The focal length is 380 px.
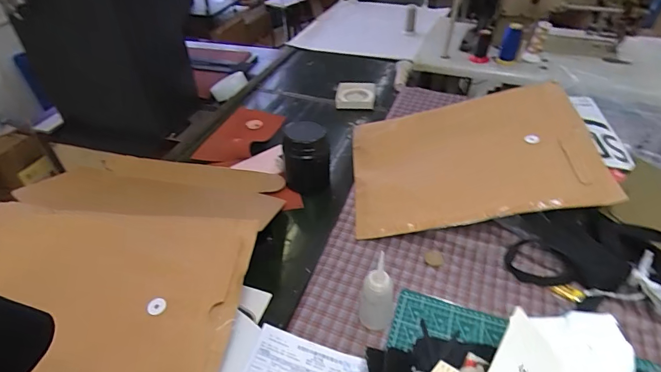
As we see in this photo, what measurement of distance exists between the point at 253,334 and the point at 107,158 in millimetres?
973

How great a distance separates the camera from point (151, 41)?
1187 millimetres

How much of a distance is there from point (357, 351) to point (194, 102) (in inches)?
42.05

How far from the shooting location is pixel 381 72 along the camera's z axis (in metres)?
1.583

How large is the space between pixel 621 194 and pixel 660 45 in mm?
1030

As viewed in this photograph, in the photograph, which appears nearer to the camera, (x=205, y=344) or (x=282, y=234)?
(x=205, y=344)

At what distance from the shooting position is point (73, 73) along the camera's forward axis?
1.164m

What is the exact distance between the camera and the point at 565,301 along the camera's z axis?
0.676 m

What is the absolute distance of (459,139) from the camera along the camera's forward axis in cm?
86.3

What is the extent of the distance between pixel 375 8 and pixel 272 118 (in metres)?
1.274

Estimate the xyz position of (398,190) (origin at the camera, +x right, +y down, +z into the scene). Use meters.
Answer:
(0.149, 0.009, 0.838)

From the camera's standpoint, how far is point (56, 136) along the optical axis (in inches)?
52.63

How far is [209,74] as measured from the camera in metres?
1.573

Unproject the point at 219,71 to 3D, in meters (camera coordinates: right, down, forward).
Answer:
(-0.453, -0.465, 1.569)

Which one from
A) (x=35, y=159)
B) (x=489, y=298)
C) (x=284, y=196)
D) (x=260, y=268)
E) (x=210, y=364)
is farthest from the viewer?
(x=35, y=159)

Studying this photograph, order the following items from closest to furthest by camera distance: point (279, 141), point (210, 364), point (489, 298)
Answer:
point (210, 364) → point (489, 298) → point (279, 141)

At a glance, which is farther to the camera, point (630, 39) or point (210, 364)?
point (630, 39)

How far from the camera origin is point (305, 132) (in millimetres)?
911

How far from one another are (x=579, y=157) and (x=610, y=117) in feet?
1.286

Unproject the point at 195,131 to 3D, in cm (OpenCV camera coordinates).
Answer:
(-43.4, -17.6, 123.8)

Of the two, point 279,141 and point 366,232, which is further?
point 279,141

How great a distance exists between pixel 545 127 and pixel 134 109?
3.847 ft

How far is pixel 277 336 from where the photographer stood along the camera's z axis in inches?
24.60
